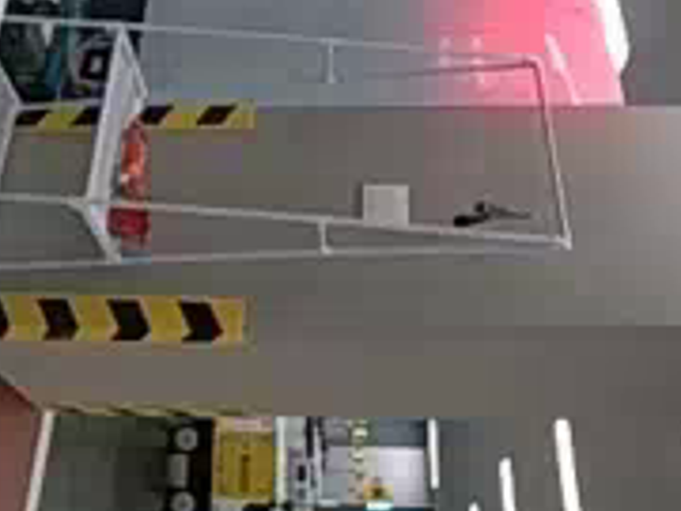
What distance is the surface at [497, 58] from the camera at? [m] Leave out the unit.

2.234

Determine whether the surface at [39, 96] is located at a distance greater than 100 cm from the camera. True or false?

True.

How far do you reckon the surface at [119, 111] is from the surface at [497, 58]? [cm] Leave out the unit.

101.9

